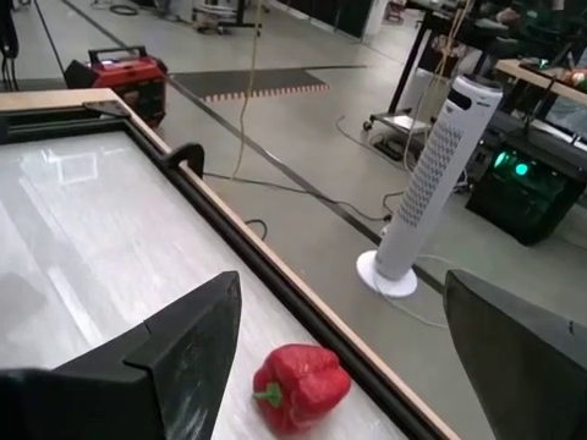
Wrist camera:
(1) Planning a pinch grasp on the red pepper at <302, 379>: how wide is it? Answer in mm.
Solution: My estimate is 82 mm.
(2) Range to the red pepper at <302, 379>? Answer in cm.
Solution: Maybe 33.4 cm.
